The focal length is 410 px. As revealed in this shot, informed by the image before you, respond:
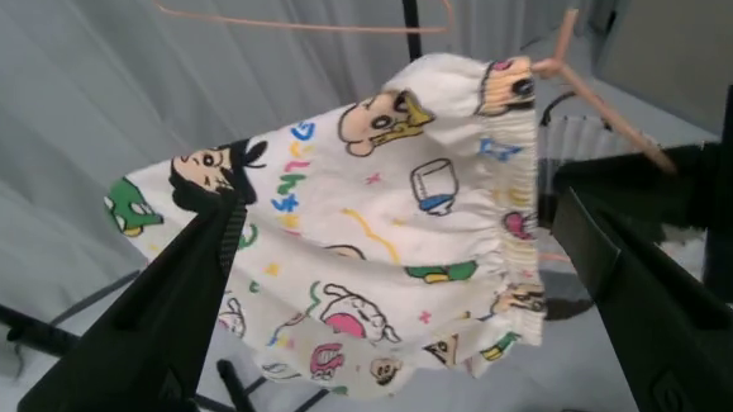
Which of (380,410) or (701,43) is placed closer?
(380,410)

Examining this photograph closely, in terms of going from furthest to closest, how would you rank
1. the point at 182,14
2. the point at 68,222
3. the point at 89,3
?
1. the point at 68,222
2. the point at 182,14
3. the point at 89,3

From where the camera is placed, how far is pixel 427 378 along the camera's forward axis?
108.3cm

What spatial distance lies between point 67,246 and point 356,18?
113.6 cm

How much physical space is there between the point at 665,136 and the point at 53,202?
1.930 meters

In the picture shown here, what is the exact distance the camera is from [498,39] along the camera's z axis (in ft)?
5.337

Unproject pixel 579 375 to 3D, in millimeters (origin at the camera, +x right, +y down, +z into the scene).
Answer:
(539, 430, 1021)

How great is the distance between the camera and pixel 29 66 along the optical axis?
0.956m

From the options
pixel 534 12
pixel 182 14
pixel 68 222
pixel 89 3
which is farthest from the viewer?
pixel 534 12

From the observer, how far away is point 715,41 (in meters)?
1.238

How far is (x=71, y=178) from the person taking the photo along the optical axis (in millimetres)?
1163

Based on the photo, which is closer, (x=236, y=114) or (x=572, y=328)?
(x=572, y=328)

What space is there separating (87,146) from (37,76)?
0.718 feet

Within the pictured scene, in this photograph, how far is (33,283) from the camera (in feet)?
4.268

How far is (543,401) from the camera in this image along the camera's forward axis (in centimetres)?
100.5

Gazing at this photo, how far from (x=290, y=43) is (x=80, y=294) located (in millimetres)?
1119

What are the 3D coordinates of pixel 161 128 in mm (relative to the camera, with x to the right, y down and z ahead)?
(-600, -226, 1205)

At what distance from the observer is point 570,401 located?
0.991m

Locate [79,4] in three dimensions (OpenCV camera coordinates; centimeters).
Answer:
(-64.4, -45.2, 92.3)

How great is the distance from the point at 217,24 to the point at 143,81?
24.9 cm

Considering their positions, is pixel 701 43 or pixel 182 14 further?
pixel 701 43

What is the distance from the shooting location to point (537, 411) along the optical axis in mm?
995
